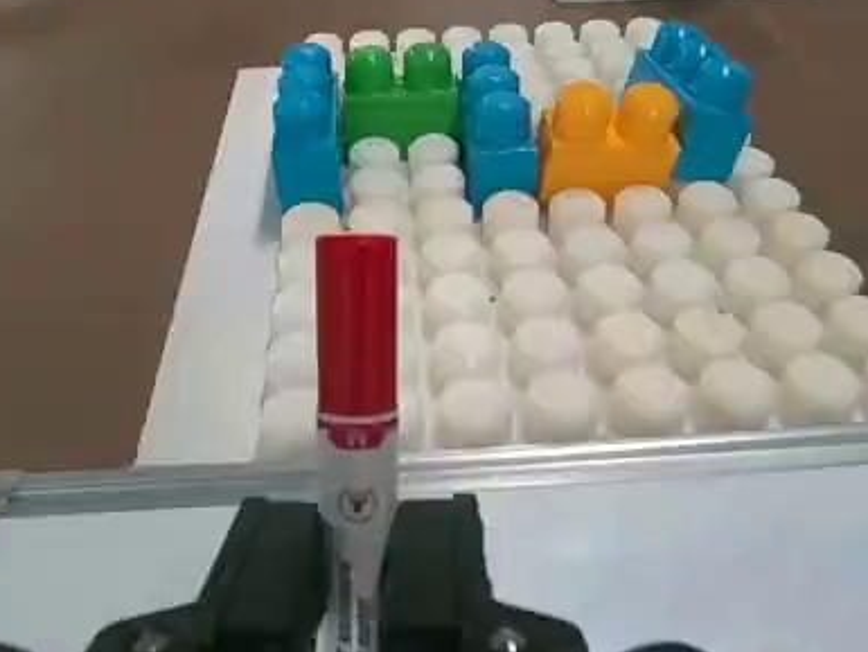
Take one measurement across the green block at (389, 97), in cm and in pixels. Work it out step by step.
True size: about 5.9 cm
Opposite edges: (346, 97), (456, 97)
Size in the image = 456 - 346 = 110 px
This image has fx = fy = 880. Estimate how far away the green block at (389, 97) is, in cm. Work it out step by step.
Depth = focal length * true size / size in the image = 880 * 5.9 / 110 = 47.2 cm
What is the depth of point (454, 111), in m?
0.47
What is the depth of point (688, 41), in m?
0.45
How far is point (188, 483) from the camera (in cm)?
29.1
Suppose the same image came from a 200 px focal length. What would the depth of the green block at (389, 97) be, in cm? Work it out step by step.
Depth = focal length * true size / size in the image = 200 * 5.9 / 110 = 10.7 cm
